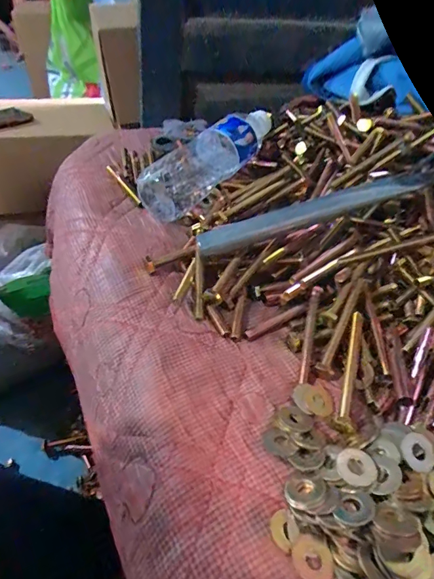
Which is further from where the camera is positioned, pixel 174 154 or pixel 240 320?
pixel 174 154

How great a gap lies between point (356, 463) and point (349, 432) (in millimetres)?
33

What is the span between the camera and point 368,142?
1.525 feet

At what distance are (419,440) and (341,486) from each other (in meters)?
0.064

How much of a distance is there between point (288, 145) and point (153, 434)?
1.406 ft

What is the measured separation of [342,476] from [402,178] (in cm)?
28.2

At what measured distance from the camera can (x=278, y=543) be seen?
229 mm

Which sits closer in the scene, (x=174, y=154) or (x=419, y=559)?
(x=419, y=559)

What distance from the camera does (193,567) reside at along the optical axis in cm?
22.2

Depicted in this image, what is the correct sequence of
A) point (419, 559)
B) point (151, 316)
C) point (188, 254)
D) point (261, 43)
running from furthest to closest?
point (261, 43) > point (188, 254) > point (151, 316) > point (419, 559)

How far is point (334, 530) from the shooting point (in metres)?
0.231

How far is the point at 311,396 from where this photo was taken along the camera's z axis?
30.5 centimetres

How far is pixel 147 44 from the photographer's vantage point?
0.637 meters

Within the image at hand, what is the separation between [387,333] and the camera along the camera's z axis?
0.350m

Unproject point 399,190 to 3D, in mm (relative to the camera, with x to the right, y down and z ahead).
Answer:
(170, -92, 374)

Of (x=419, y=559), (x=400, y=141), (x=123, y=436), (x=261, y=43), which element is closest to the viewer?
(x=419, y=559)

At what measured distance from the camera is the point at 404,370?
0.317 meters

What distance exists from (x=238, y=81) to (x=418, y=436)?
28.13 inches

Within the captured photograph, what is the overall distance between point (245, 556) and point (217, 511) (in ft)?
0.090

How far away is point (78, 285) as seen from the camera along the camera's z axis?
1.348 feet

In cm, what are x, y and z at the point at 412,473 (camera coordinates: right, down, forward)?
(12.4, 11.7, 25.5)

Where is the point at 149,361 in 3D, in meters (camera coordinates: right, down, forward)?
(-0.054, 0.057, 0.321)

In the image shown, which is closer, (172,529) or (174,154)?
(172,529)
